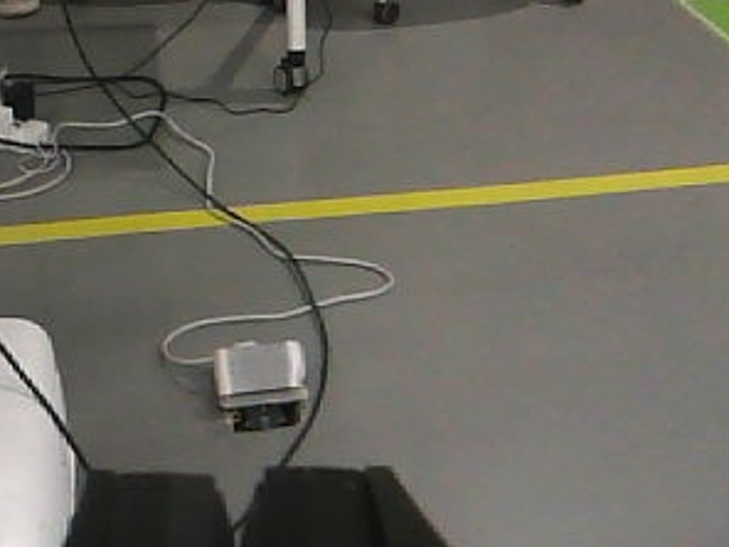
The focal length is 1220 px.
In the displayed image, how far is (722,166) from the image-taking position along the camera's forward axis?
2.14 meters

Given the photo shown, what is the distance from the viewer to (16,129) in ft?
7.13

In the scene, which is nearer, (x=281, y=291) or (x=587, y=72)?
(x=281, y=291)

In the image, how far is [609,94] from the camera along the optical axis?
237.4cm

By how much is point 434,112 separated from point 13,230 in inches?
32.42

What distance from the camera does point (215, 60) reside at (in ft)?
8.20

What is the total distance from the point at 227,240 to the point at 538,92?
2.567ft

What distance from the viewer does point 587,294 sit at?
5.930 feet

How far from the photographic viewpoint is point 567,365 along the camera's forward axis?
1.66 meters

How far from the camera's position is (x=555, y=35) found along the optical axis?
2612mm

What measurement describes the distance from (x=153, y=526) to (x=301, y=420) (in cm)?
146.4

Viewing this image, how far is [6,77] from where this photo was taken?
2.27 meters

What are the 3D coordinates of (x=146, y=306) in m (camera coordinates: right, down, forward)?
(-0.314, 0.048, 1.745)

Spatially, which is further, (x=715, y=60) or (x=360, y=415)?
(x=715, y=60)

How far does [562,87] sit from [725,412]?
3.177 feet

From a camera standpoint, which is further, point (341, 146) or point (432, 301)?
point (341, 146)

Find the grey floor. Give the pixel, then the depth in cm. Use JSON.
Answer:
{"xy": [629, 400], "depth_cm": 160.8}

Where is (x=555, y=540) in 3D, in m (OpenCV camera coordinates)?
(0.208, 0.295, 1.399)
